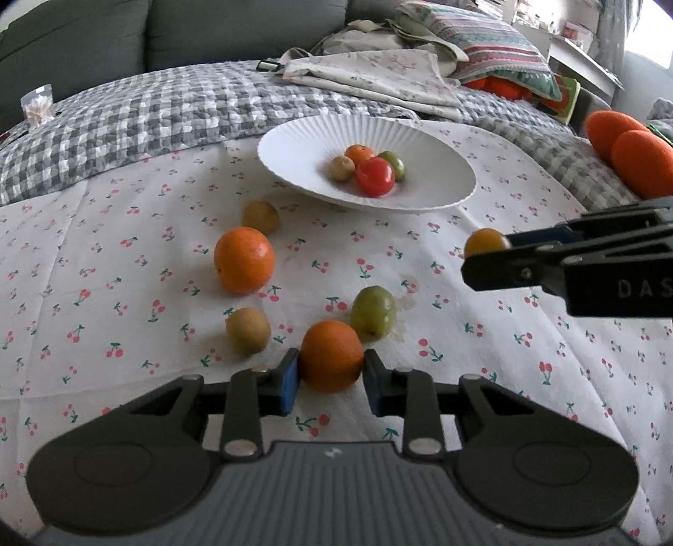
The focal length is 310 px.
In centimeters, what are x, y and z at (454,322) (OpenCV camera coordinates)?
(8.2, 2.7, 19.8)

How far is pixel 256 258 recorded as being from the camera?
0.187 meters

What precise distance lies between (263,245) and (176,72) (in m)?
0.669

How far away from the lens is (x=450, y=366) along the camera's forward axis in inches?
6.95

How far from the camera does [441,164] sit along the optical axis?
0.308 meters

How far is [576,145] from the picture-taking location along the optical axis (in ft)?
1.200

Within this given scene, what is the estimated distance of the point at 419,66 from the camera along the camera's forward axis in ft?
1.645

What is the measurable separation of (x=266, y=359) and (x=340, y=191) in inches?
6.70

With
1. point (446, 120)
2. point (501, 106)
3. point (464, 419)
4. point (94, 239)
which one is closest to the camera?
point (464, 419)

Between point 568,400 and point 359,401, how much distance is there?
0.147 m

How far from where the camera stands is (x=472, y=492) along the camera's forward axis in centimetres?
4.4

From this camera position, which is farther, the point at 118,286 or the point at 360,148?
the point at 360,148

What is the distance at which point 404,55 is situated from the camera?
50.1 centimetres

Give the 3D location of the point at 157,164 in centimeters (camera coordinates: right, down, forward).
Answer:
(-21.0, -14.2, 31.6)

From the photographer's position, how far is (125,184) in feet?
0.955

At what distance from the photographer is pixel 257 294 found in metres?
0.206

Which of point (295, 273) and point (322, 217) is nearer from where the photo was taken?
point (295, 273)

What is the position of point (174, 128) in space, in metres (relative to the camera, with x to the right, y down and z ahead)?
(-0.201, -0.196, 0.327)

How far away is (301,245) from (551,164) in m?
0.391

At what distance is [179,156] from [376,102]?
0.298m

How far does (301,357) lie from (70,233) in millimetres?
283

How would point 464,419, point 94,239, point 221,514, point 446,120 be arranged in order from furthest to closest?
1. point 446,120
2. point 94,239
3. point 464,419
4. point 221,514

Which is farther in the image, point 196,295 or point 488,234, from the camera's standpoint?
point 196,295
